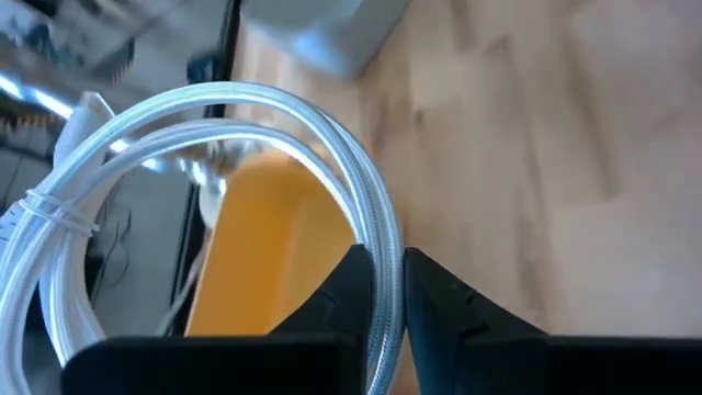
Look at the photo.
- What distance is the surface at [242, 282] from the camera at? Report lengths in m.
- ~0.278 m
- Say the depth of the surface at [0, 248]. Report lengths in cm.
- ~11.3 cm
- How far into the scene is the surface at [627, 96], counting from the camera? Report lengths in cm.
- ~23.2 cm
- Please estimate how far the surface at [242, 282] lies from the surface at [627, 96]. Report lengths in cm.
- ~30.3 cm
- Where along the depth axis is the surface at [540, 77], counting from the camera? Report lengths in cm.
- ~26.8 cm
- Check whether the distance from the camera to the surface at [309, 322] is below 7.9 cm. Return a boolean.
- True
